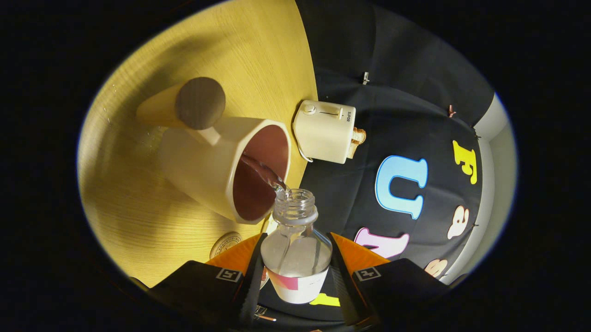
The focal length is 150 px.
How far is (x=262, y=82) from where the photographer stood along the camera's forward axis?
8.05 inches

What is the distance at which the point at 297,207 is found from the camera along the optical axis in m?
0.10

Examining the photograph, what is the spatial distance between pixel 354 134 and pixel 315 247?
40.4 centimetres

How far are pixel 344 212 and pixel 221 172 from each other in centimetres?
61.1

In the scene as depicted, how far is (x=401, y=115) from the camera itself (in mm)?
710

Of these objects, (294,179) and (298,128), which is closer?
(298,128)

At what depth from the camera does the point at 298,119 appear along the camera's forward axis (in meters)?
0.37

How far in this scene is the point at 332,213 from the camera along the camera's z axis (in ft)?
1.99

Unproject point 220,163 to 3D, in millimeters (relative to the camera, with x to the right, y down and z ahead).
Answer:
(-37, -4, 65)

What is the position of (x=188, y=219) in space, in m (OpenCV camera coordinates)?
(-0.131, 0.064, 0.136)

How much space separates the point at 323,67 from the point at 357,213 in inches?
39.17

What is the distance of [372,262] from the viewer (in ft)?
0.26

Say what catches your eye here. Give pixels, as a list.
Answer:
- clear glass bottle [295, 240]
- yellow wood-grain desk [138, 203]

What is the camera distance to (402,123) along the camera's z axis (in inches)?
27.20

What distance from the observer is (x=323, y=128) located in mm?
355

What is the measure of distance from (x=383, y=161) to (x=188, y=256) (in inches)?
30.37

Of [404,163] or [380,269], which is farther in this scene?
[404,163]

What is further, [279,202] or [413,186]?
[413,186]
